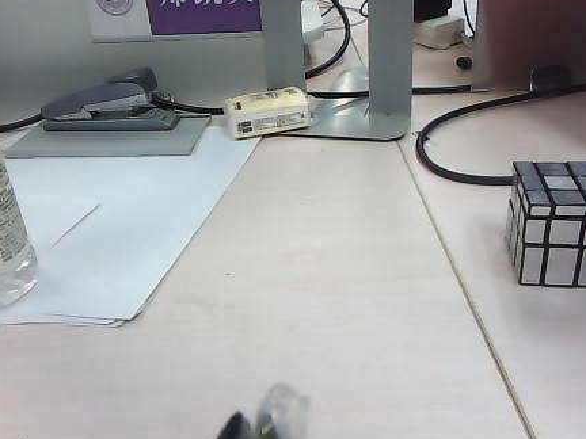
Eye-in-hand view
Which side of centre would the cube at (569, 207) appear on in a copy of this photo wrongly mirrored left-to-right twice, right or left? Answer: Right.
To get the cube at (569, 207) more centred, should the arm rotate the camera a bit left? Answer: No.
